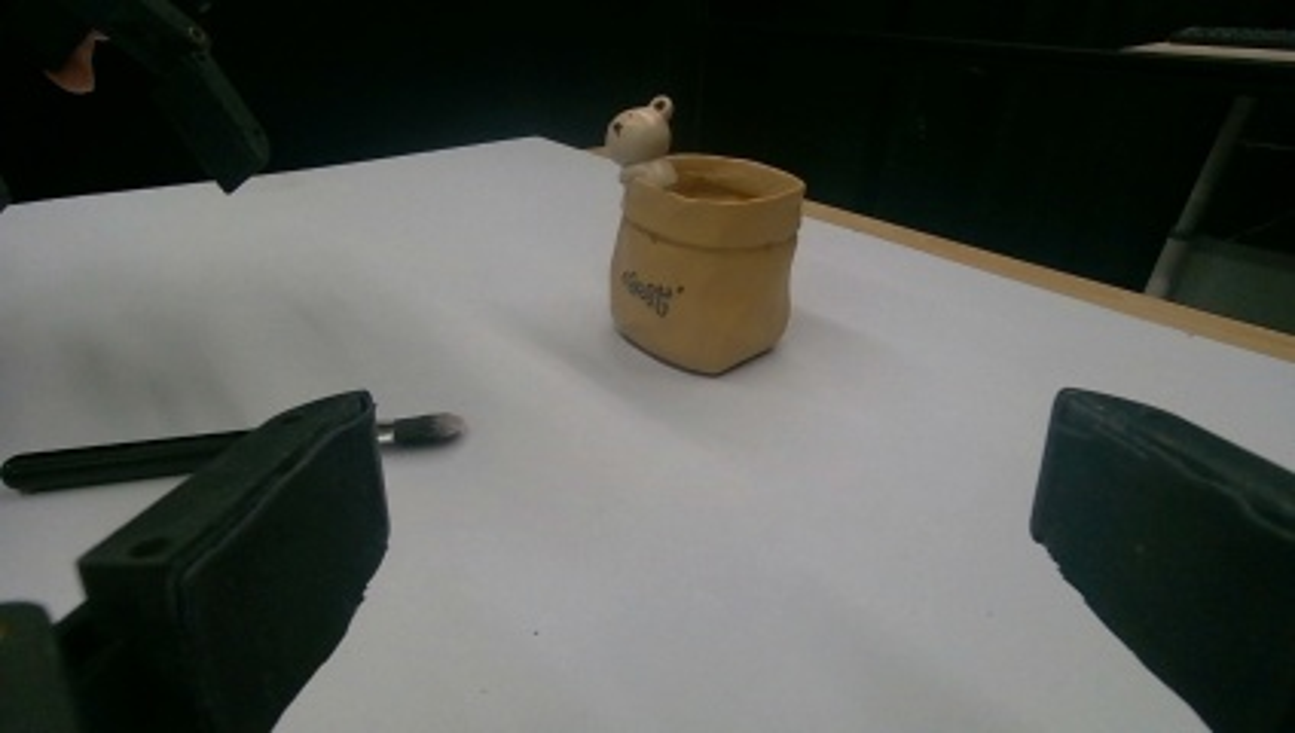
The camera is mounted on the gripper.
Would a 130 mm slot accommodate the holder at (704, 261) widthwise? yes
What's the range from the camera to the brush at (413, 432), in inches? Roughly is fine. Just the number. 10
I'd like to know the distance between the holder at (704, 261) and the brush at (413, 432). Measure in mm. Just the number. 129
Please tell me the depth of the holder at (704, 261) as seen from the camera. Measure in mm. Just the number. 266
